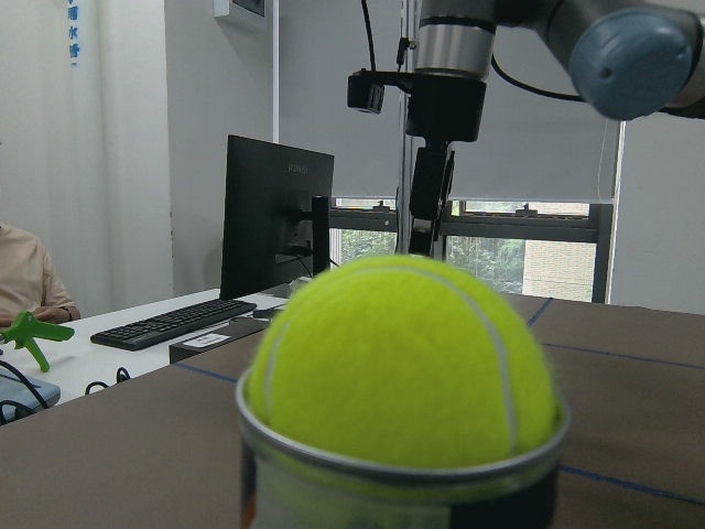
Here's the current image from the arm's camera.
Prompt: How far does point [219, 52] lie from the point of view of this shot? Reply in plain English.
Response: Along the camera's viewing axis, point [219, 52] is 97.1 in out.

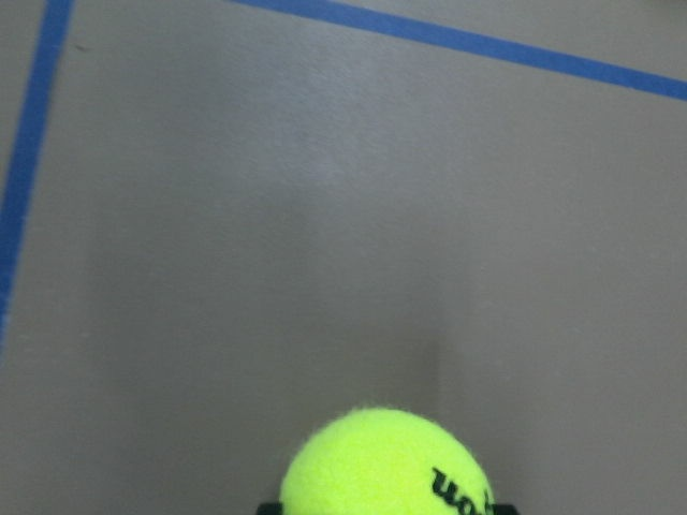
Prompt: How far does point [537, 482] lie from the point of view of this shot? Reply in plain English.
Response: Along the camera's viewing axis, point [537, 482] is 8.1 in out.

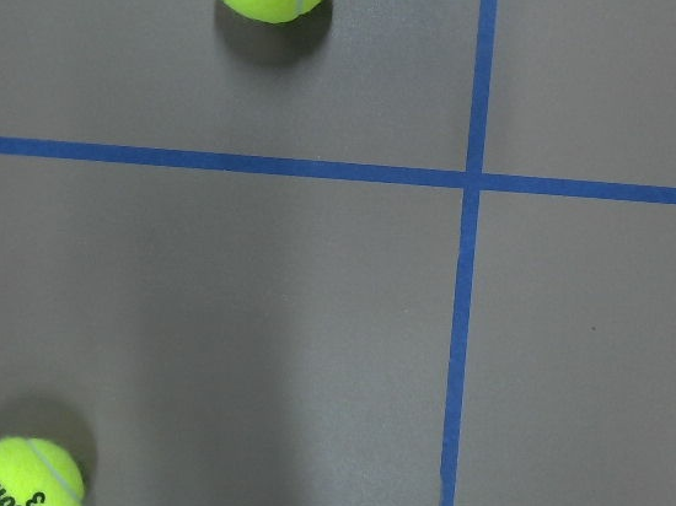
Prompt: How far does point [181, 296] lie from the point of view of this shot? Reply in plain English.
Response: Along the camera's viewing axis, point [181, 296] is 13.6 in out.

